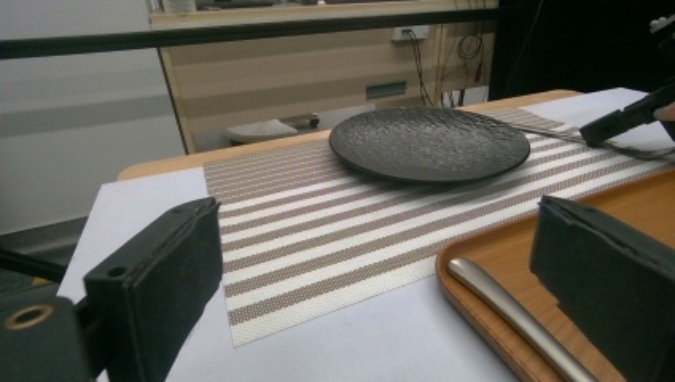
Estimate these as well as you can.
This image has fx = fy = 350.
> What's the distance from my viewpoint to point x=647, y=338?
About 65 millimeters.
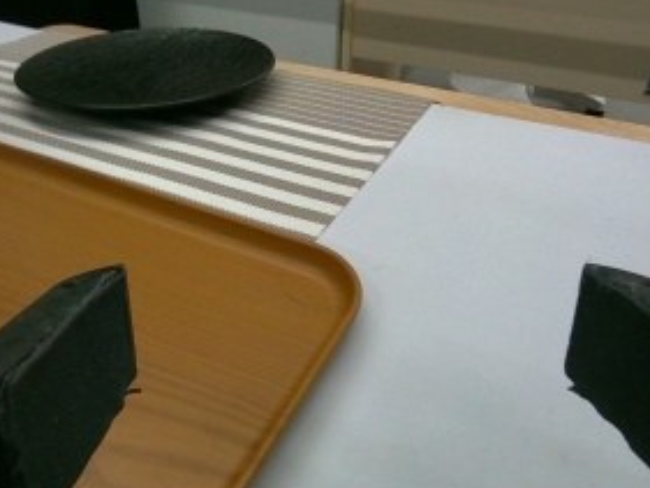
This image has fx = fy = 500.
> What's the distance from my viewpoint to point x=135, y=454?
About 157 millimeters.
